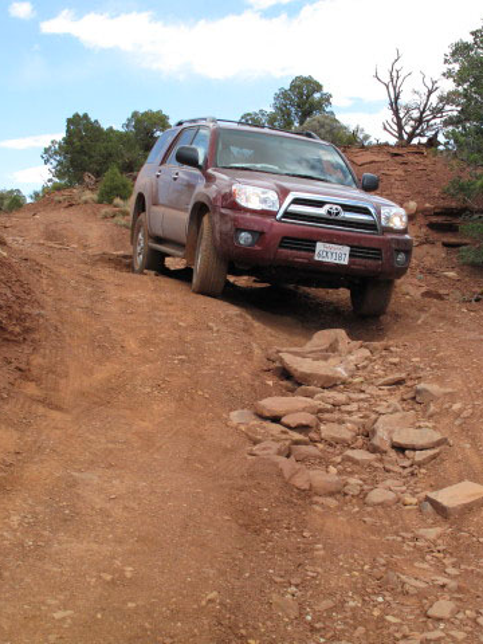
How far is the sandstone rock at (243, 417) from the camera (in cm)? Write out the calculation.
Endpoints: (228, 420), (256, 415)
Actual size ≈ 19.6 cm
Apparent size = √((256 - 228)² + (420 - 415)²) = 28 px
Focal length ≈ 830 px
Distance = focal length · actual size / apparent size = 830 · 19.6 / 28 = 581.0 cm
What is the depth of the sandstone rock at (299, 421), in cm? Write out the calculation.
Endpoints: (279, 421), (317, 420)
Actual size ≈ 25.9 cm
Apparent size = √((317 - 279)² + (421 - 420)²) = 38 px
Distance = focal length · actual size / apparent size = 830 · 25.9 / 38 = 565.7 cm
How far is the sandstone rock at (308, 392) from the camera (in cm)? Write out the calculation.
Endpoints: (296, 388), (322, 392)
Actual size ≈ 20.2 cm
Apparent size = √((322 - 296)² + (392 - 388)²) = 26 px
Distance = focal length · actual size / apparent size = 830 · 20.2 / 26 = 644.8 cm
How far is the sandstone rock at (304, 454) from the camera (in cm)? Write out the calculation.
Endpoints: (290, 454), (322, 454)
Actual size ≈ 20.1 cm
Apparent size = 322 - 290 = 32 px
Distance = focal length · actual size / apparent size = 830 · 20.1 / 32 = 521.3 cm
